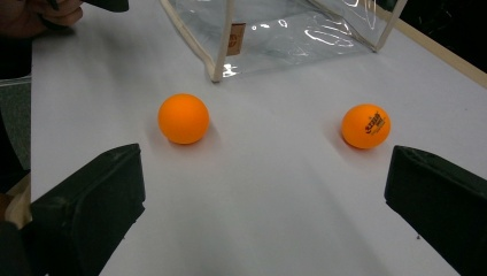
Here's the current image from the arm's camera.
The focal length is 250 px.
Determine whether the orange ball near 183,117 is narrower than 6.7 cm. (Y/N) Y
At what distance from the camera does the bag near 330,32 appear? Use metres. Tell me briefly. The distance from the camera to the bag near 330,32 is 0.359 m.
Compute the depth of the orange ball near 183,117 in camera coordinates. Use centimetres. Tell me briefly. In this image, the depth of the orange ball near 183,117 is roughly 18.5 cm.
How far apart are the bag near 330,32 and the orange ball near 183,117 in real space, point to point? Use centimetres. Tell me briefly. From the bag near 330,32 to the orange ball near 183,117 it is 28.0 cm.
